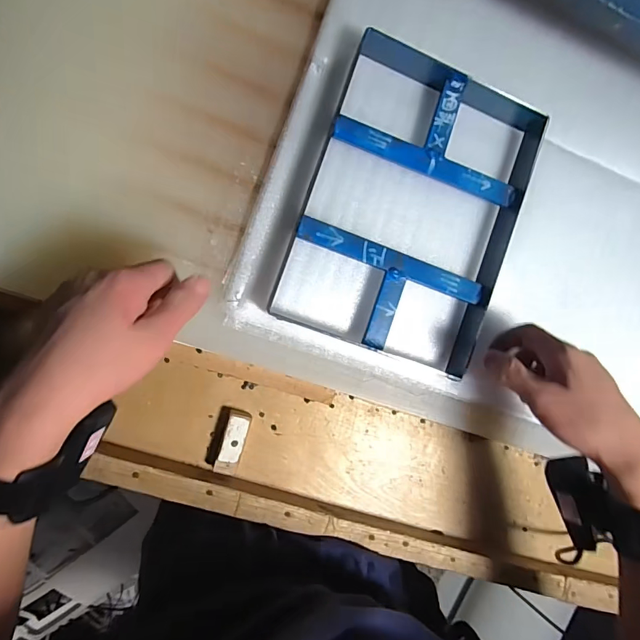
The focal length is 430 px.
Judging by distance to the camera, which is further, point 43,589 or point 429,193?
point 43,589

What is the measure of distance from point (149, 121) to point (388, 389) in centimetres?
33.3

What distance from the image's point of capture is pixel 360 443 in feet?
1.446

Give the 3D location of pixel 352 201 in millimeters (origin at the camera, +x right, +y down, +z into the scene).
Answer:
(30, -111, 399)

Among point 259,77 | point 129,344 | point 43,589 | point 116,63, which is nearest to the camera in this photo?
point 129,344

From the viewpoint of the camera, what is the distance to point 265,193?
385mm

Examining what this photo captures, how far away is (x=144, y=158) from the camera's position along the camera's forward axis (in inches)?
14.90

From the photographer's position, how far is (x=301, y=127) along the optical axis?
0.391 meters

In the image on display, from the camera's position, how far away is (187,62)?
0.390 metres

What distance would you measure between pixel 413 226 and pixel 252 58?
221 mm

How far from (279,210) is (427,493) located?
329mm

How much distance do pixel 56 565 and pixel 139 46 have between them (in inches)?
31.73

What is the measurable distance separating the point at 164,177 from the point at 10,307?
7.57 inches

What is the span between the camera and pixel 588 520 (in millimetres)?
328

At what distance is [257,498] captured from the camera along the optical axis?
38.9 cm

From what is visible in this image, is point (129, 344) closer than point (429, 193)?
Yes

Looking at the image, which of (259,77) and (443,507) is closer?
(259,77)

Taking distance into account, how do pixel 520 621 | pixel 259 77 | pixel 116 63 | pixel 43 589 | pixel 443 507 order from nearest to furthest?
pixel 116 63
pixel 259 77
pixel 443 507
pixel 43 589
pixel 520 621

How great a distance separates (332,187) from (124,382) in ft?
0.812

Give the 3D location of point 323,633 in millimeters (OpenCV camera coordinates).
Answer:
(2, 203, 274)

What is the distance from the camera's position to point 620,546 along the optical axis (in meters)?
0.305

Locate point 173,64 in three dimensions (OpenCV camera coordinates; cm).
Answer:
(-13.2, -23.0, 38.6)

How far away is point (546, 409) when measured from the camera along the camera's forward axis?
1.050ft
